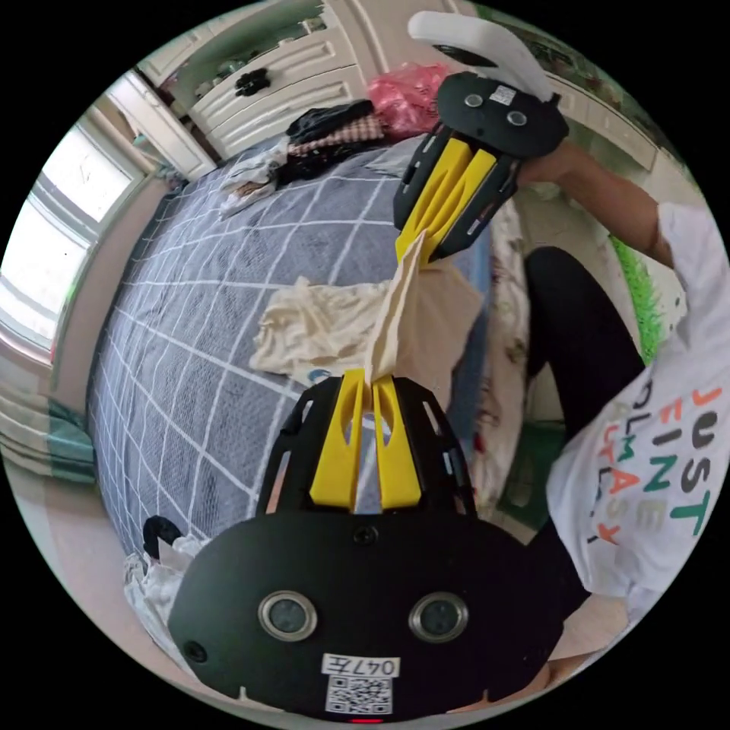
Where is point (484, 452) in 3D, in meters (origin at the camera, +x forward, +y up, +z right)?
(0.253, -0.110, 0.159)

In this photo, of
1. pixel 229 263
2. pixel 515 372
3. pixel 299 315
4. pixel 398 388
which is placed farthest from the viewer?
pixel 229 263

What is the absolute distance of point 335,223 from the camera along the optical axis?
0.407 meters

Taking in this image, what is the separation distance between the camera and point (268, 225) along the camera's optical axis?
46.6 centimetres

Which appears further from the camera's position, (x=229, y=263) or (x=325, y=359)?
(x=229, y=263)

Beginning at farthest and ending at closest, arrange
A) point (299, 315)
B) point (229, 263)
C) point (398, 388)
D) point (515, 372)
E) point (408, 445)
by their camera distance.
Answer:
point (229, 263)
point (299, 315)
point (515, 372)
point (398, 388)
point (408, 445)

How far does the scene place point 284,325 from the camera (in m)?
0.355

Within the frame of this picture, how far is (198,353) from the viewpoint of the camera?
0.414 m

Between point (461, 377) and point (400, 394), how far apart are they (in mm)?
204

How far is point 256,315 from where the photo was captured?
39.3 centimetres

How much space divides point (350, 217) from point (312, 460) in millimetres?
499

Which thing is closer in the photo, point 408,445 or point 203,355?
point 408,445

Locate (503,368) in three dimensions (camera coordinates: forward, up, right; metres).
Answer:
(0.278, 0.005, 0.200)

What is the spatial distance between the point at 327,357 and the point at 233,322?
0.864ft

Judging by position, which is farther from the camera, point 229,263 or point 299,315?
point 229,263

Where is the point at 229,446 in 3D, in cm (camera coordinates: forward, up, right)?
(33.4, -14.0, -25.8)

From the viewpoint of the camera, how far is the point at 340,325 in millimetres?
329

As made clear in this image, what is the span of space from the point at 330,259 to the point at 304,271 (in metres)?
0.057

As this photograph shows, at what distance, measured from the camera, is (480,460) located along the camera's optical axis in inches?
9.88

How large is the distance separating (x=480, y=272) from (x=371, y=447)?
12.80 inches

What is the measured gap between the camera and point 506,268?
30.9cm

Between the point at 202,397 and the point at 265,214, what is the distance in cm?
53.0

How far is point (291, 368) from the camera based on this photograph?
33.5 centimetres
